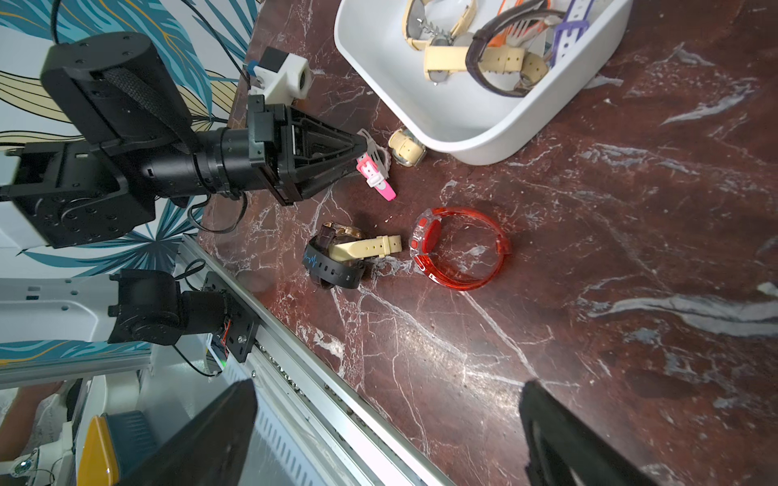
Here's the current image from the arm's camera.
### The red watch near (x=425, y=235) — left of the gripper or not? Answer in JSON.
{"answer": false}

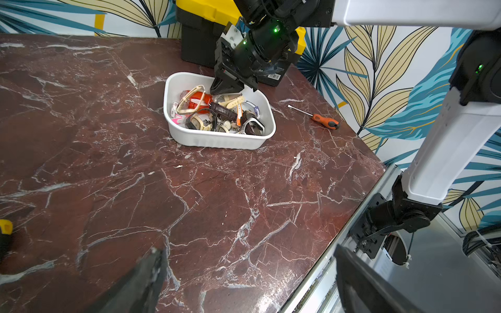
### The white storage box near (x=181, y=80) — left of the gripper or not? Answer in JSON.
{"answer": true}

